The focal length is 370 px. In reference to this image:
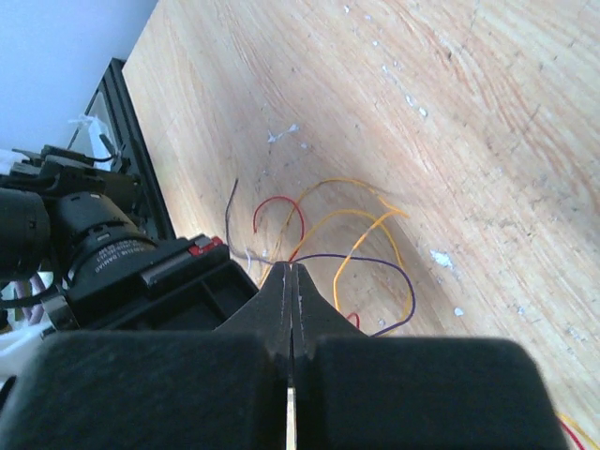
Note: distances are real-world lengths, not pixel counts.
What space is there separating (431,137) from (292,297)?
0.200 metres

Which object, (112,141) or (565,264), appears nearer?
(565,264)

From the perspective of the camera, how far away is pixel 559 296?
20.0 centimetres

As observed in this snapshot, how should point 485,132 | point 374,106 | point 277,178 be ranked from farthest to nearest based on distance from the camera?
point 277,178 > point 374,106 > point 485,132

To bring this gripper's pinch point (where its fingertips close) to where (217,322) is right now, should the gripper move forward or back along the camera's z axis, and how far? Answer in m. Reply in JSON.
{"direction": "forward", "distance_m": 0.045}

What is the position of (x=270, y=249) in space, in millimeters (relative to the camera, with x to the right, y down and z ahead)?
(-30, 21, 350)

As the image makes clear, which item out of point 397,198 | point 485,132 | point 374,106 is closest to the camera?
point 485,132

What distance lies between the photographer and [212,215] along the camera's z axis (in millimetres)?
416

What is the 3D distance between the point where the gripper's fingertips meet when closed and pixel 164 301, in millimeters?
78

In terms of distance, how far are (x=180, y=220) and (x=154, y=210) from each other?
0.054 m

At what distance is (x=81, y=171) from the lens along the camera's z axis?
0.285m

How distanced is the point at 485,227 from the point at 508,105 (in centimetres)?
7.8

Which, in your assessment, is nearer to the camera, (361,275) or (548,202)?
(548,202)

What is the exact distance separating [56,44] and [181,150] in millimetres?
371

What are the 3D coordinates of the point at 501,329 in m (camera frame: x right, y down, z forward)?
(0.118, 0.061, 0.216)

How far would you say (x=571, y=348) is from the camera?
0.636ft

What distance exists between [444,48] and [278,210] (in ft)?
0.619

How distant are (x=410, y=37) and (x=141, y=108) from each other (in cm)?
44.9

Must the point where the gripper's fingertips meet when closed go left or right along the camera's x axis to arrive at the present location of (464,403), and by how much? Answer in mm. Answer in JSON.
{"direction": "right", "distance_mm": 19}

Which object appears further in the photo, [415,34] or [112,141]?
[112,141]

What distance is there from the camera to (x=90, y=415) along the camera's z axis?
0.096 feet

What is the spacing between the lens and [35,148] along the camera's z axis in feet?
2.485

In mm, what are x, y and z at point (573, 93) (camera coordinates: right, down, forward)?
(154, -76, 207)

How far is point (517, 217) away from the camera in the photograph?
21.8cm

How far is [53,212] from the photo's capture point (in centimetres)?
24.4

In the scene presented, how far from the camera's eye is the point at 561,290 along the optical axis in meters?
0.200

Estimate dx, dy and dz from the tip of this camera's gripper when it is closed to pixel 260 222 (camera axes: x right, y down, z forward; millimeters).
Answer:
(-36, -23, 214)
